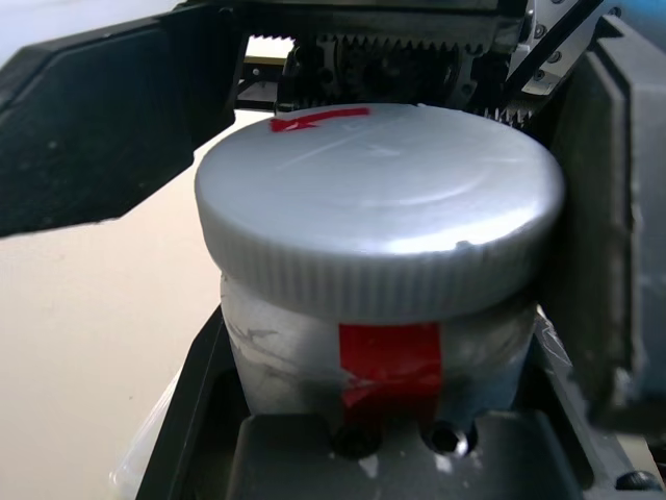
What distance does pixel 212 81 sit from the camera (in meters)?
0.101

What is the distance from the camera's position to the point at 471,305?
62mm

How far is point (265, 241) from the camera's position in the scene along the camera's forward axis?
0.199ft

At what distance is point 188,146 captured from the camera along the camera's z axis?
3.77 inches

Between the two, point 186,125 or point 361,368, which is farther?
point 186,125

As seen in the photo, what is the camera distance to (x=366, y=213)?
0.205 ft

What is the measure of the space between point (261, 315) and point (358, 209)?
2.5 centimetres

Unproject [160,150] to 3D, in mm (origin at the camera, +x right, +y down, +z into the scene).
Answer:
(-39, -22, 88)

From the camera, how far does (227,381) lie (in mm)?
87

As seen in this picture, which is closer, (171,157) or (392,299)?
(392,299)

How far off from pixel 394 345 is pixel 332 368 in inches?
0.44

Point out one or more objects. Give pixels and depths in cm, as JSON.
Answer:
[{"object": "bottle", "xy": [479, 349], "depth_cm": 6.7}]

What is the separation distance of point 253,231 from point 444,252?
0.028m

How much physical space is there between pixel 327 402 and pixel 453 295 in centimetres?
2.9

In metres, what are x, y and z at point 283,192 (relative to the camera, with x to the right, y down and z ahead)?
(-0.009, -0.010, 0.067)

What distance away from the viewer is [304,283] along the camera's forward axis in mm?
62

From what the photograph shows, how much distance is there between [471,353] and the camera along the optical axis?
67 mm
